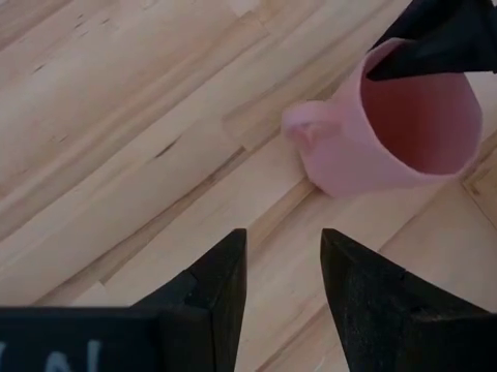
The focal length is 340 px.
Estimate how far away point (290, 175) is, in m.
0.285
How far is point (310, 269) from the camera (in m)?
0.285
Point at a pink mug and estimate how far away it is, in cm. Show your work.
Pixel: (420, 129)
Opposite edges: (315, 182), (465, 77)
Size in pixels = sqrt((465 - 315)^2 + (182 - 77)^2) = 183 px
Actual size ≈ 12.3 cm
Depth = focal length * actual size / size in pixels = 340 * 12.3 / 183 = 22.9 cm
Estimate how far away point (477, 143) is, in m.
0.189
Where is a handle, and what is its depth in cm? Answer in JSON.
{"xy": [311, 120], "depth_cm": 19.9}
